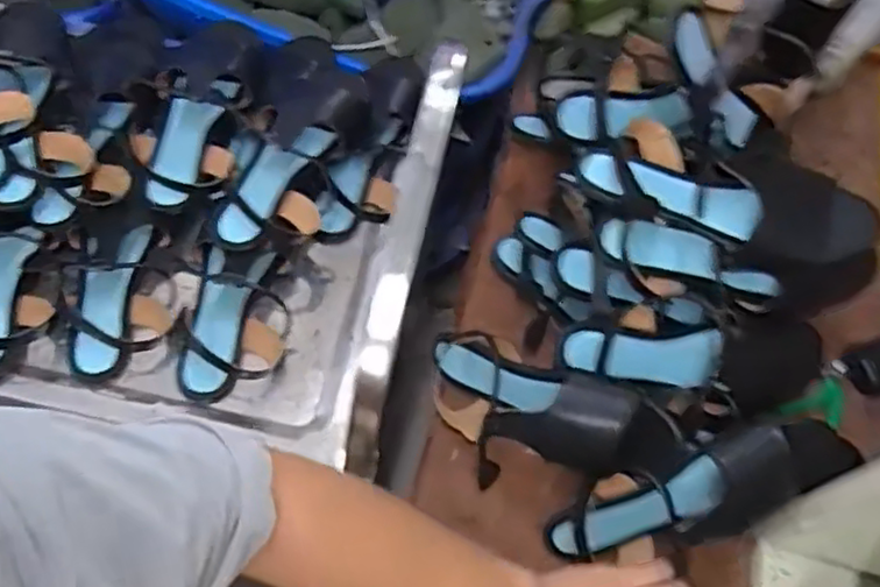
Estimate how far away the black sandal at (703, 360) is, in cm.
67.9
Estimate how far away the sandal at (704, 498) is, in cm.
61.7
